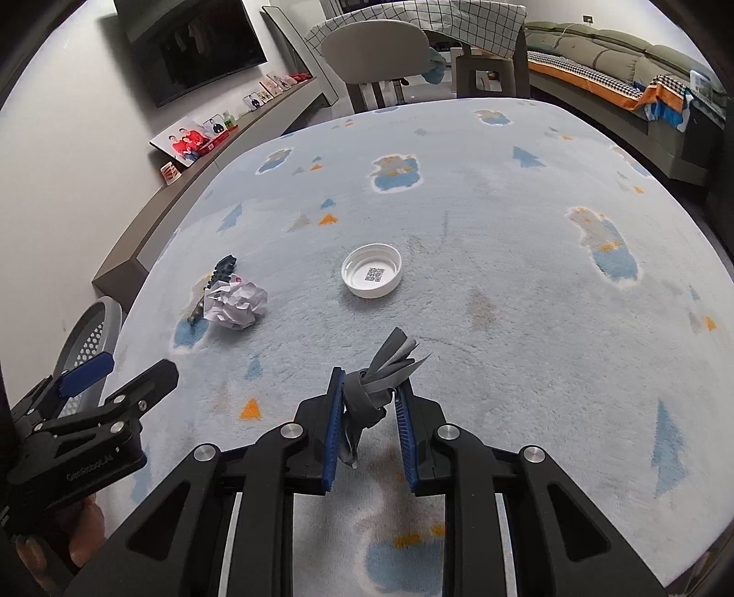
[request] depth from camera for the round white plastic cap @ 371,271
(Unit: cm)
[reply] Looks like 19.3 cm.
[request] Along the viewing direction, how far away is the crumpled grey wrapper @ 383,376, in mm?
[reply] Roughly 103 mm from the viewpoint.
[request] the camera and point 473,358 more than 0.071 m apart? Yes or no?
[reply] yes
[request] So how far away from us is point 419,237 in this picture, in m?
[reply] Point 419,237 sits about 0.204 m away.
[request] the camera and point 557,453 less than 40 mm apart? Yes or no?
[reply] no
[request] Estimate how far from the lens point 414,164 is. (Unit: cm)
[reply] That's 27.3 cm.
